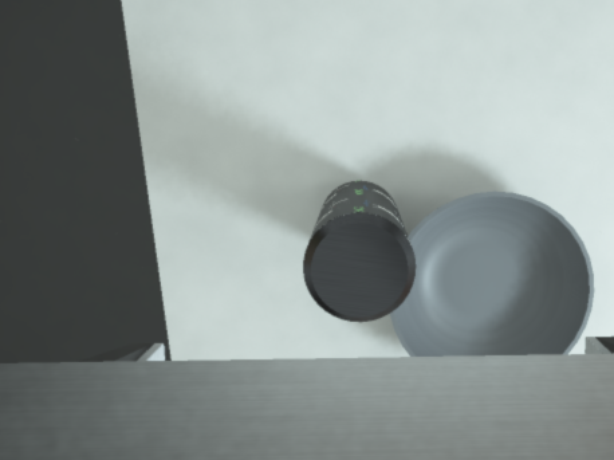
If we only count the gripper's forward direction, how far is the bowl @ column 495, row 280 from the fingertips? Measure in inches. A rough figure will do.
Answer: Roughly 10 inches ahead of the tips.
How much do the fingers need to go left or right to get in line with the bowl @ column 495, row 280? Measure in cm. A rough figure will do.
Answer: That's 8 centimetres to the right.
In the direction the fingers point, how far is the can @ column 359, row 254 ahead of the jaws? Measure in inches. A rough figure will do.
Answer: Still 5 inches.
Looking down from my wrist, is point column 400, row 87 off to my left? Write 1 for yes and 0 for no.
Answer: 0
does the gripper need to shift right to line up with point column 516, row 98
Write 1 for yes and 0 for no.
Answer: 1
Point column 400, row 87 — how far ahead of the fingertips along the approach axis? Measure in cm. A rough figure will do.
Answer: 26 centimetres in the pointing direction.
